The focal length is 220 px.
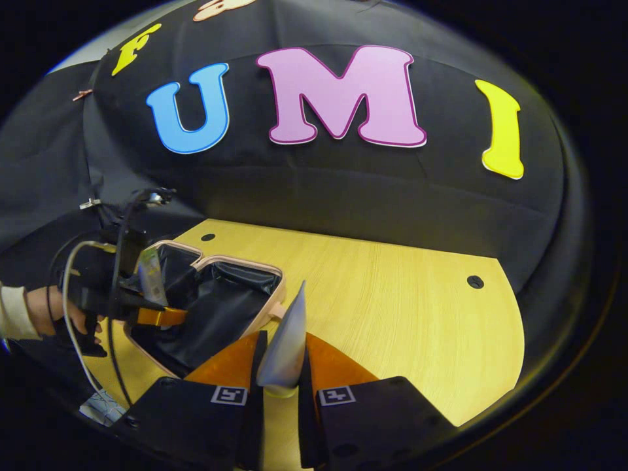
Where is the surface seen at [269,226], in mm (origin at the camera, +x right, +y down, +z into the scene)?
(-151, -37, 709)

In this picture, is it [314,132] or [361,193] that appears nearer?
[314,132]

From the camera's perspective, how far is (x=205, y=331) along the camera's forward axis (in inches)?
12.48

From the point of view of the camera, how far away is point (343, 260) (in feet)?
1.800

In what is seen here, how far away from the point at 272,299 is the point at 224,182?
452mm

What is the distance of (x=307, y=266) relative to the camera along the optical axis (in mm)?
533

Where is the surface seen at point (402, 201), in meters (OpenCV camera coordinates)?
(0.224, -0.095, 0.488)

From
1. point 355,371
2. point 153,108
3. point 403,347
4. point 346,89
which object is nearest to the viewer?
point 355,371

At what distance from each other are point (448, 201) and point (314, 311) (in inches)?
17.02

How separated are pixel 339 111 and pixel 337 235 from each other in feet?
1.285

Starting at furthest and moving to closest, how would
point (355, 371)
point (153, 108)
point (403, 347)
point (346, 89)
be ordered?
point (153, 108) → point (346, 89) → point (403, 347) → point (355, 371)

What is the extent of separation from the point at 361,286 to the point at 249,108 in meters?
0.547

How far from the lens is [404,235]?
1.815 ft

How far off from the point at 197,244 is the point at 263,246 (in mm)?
256

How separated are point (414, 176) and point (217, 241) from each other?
2.098ft

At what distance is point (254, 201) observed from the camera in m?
0.628

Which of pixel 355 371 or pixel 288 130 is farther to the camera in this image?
pixel 288 130

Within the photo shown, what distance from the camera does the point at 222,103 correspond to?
394 millimetres

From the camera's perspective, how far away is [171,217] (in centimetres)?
70.2

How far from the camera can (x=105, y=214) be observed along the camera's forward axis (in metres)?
0.527

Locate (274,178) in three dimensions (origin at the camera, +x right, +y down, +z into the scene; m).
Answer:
(-0.103, -0.177, 0.543)

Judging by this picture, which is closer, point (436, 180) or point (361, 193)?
point (436, 180)

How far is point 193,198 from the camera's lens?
2.265ft
